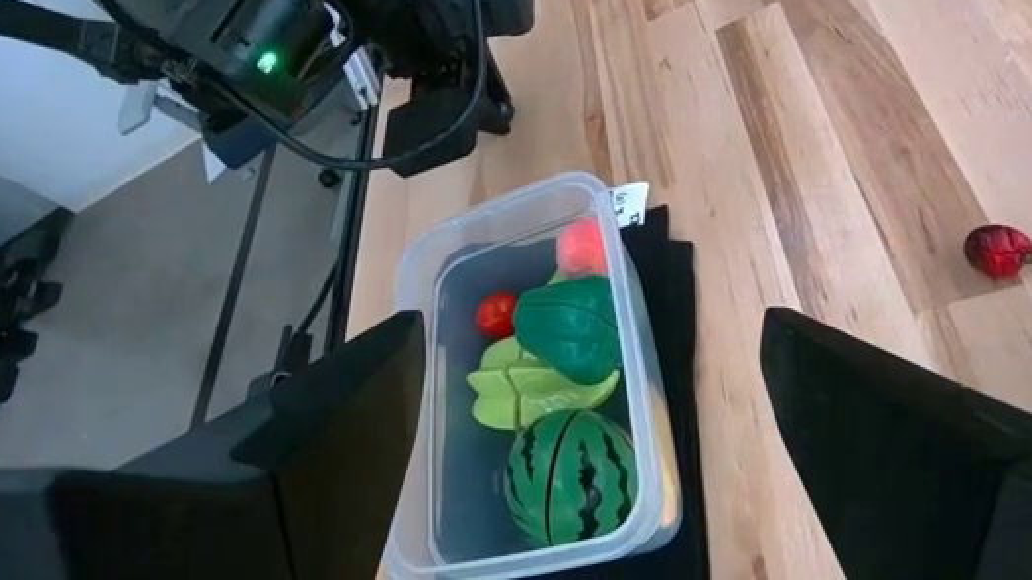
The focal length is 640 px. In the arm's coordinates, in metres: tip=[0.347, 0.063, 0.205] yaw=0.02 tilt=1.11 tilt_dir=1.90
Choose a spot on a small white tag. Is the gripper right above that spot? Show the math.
Small white tag: pixel (628, 194)
Spot straight below the gripper: (847, 552)
Offset right in the image: about -0.070 m
Offset up in the image: about 0.204 m
Image right, in the arm's axes = (cos(yaw), sin(yaw)) = (cos(0.02), sin(0.02)) = (1.000, 0.020)
Image up, in the arm's axes = (-sin(yaw), cos(yaw)) = (-0.020, 1.000)
Move = offset right * image right + offset up * image up = -0.070 * (1.000, 0.020) + 0.204 * (-0.020, 1.000) = (-0.074, 0.203) m
Goal = tip + move = (0.347, 0.063) + (-0.074, 0.203) = (0.273, 0.266) m
Distance to move = sqrt((-0.074)^2 + 0.203^2) = 0.216 m
Lined up (within 0.02 m)? 0.216 >= 0.02, so no
